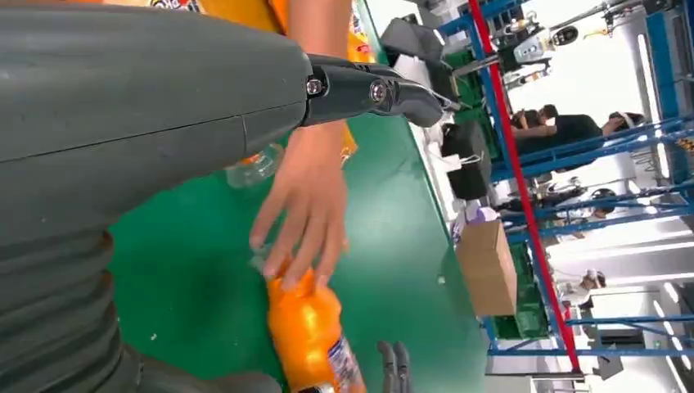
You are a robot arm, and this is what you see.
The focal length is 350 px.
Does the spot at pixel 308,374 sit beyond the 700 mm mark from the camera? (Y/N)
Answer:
N
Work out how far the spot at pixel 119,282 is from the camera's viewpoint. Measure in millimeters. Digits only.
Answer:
274
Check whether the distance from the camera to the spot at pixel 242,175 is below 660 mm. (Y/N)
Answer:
Y
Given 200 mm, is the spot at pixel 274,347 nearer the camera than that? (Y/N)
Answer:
N
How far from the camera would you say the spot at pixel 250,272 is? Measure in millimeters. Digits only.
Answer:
387
